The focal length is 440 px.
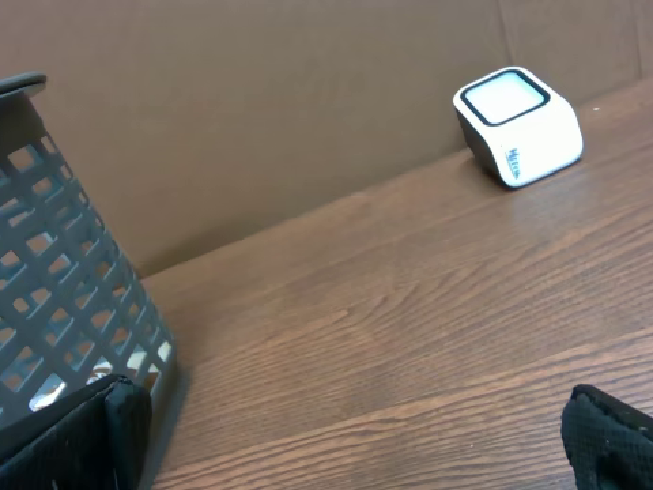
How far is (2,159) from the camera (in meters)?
0.287

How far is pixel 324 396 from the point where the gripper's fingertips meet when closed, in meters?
0.255

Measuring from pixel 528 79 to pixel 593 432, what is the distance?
47.0 cm

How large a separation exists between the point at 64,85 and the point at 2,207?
15.37 inches

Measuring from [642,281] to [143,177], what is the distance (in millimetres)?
631

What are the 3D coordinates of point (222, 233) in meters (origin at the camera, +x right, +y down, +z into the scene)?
(-0.162, -0.018, 0.706)

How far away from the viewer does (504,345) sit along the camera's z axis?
29.8cm

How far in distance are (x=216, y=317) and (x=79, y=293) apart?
20.0 cm

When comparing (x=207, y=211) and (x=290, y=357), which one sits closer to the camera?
(x=290, y=357)

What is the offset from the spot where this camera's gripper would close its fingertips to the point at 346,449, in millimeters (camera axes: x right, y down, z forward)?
(8, 101, 194)

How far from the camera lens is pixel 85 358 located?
30.8cm

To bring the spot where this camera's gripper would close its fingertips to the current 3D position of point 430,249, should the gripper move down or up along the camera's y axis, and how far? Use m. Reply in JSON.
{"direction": "up", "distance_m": 0.029}

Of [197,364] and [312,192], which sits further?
[312,192]

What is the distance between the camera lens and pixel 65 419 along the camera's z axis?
0.076 m

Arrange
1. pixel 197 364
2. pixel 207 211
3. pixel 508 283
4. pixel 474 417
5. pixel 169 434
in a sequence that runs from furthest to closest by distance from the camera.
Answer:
1. pixel 207 211
2. pixel 197 364
3. pixel 169 434
4. pixel 508 283
5. pixel 474 417

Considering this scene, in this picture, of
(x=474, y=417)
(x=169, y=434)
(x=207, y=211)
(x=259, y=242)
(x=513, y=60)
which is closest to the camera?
(x=474, y=417)

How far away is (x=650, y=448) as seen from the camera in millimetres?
65

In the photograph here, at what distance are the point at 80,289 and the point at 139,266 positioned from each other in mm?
446

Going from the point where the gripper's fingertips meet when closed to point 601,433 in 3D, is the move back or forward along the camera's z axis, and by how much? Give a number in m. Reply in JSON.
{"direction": "back", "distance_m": 0.017}

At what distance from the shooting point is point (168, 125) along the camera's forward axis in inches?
24.59

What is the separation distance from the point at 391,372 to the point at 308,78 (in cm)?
40.2

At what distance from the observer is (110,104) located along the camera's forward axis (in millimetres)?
618

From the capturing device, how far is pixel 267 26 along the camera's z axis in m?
0.544

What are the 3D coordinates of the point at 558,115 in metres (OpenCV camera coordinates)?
(0.229, -0.128, 0.420)

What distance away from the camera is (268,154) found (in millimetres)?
631

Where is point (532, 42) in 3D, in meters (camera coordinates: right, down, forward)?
(0.252, -0.247, 0.524)

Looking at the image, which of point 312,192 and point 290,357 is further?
point 312,192
